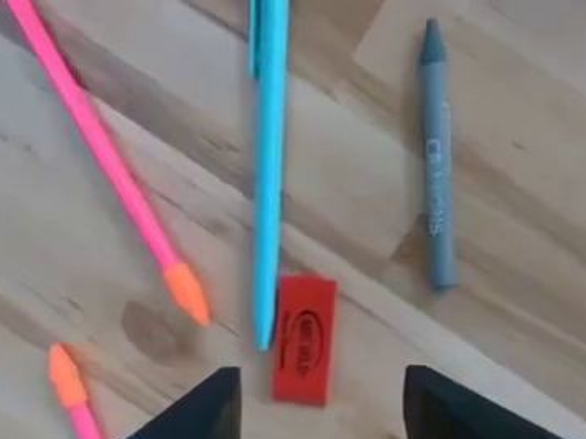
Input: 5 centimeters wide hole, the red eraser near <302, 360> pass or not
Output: Yes
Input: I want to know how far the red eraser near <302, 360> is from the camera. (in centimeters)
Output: Close to 20.0 centimeters.
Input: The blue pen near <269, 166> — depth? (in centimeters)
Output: It's about 18.7 centimeters away.
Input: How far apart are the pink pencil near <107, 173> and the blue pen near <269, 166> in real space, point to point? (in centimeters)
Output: Approximately 6.1 centimeters.
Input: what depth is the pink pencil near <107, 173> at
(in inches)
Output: It's about 7.8 inches away.
